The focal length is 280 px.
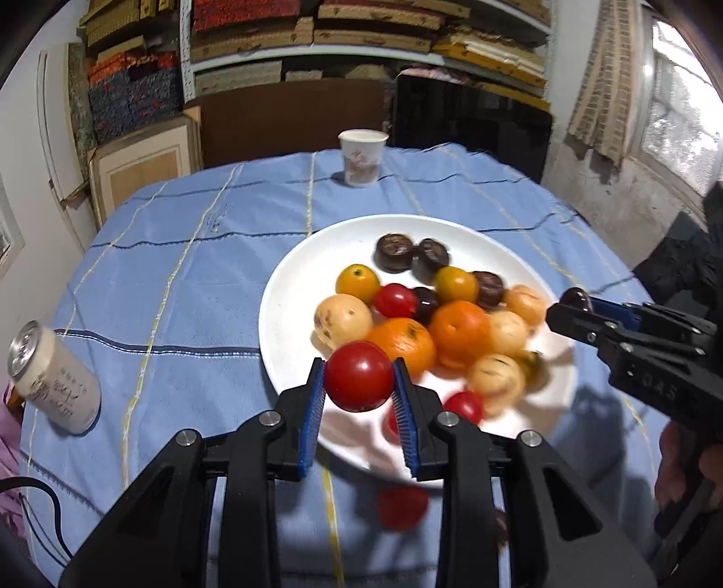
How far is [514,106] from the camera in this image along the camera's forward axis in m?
1.015

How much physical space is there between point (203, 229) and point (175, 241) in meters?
0.043

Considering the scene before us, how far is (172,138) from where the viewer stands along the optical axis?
33.62 inches

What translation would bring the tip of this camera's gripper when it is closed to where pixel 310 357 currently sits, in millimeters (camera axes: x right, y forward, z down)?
(-33, 64, 7)

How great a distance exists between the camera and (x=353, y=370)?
0.105 meters

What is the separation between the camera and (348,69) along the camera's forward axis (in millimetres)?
968

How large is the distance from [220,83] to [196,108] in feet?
0.530

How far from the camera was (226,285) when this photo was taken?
0.255 m

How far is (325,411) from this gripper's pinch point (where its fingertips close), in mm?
49

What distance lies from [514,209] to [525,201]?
0.056 m

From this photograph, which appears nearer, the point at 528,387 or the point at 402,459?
the point at 402,459

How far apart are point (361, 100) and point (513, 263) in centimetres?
113.6

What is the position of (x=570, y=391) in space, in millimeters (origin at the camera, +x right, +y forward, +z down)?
(153, 149, 67)

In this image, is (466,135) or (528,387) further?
(466,135)

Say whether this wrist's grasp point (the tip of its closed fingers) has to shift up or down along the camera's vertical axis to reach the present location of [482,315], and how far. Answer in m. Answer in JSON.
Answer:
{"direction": "up", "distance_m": 0.023}

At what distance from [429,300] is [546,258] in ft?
0.786

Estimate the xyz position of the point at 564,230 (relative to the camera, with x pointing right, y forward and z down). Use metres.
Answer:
(0.334, 0.349, -0.109)

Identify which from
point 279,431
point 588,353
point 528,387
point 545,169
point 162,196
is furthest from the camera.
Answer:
point 545,169

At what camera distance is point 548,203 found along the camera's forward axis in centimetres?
42.9

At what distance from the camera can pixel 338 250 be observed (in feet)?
0.858

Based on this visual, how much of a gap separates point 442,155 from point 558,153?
135.6 cm

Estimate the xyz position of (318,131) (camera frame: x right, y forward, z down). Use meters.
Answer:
(-0.172, 1.060, -0.732)

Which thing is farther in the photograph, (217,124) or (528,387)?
(217,124)

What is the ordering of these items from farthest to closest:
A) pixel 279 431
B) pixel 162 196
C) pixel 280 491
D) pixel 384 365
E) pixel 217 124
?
1. pixel 217 124
2. pixel 162 196
3. pixel 280 491
4. pixel 384 365
5. pixel 279 431

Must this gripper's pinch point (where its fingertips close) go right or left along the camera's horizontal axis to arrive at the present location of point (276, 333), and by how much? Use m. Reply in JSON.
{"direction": "left", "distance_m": 0.055}

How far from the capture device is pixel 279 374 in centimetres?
15.7

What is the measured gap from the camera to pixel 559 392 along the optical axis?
0.156m
